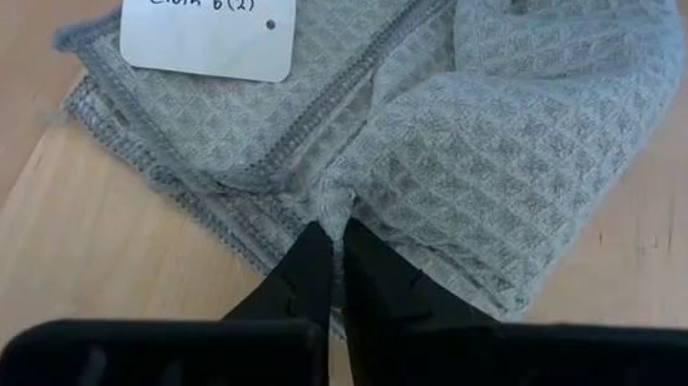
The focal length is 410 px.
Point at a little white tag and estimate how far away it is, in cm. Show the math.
Pixel: (207, 20)
Edge pixels: (121, 10), (294, 27)
Apparent span = sqrt((294 - 121)^2 + (27 - 10)^2) = 174 px
Physical span: about 5.3 cm
Depth = focal length * physical span / apparent span = 410 * 5.3 / 174 = 12.5 cm
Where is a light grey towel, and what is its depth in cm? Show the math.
Pixel: (460, 114)
Edge pixels: (85, 126), (653, 126)
Apparent span = 653 - 85 = 568 px
Physical span: about 15.5 cm
Depth = focal length * physical span / apparent span = 410 * 15.5 / 568 = 11.2 cm
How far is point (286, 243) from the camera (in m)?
0.11
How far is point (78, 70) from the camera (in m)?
0.12
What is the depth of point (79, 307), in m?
0.10
